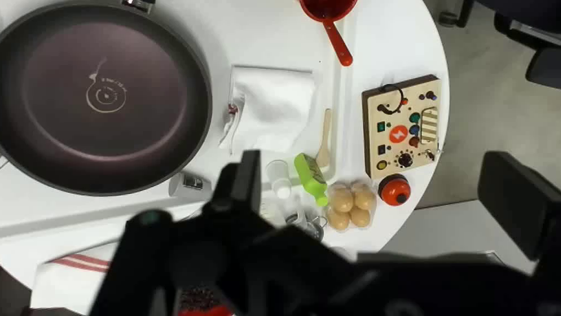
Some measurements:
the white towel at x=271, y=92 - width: 136 mm
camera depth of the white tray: 632 mm
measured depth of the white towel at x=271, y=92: 676 mm
